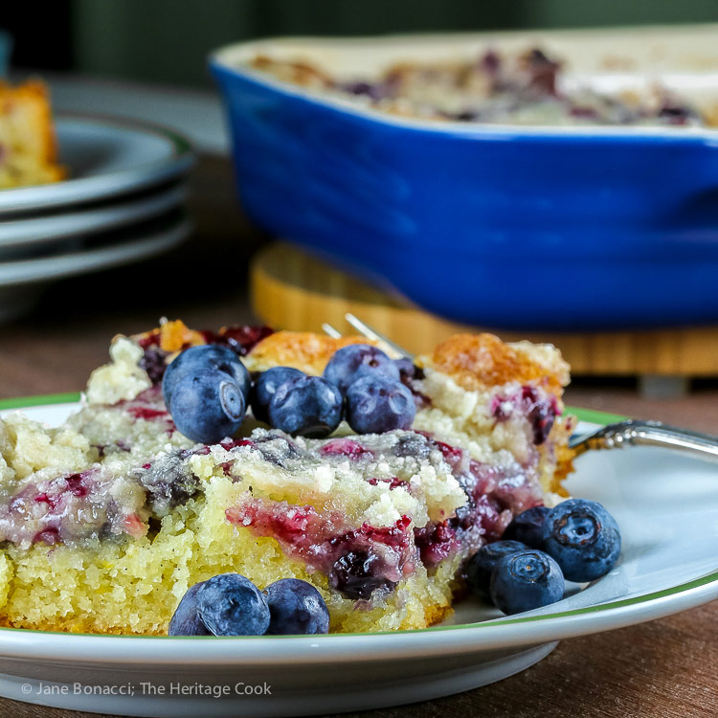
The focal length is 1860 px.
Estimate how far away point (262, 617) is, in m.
0.304
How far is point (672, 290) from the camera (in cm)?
51.3
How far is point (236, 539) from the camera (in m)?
0.321
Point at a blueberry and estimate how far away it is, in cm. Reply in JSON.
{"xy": [206, 362], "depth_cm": 35.1}
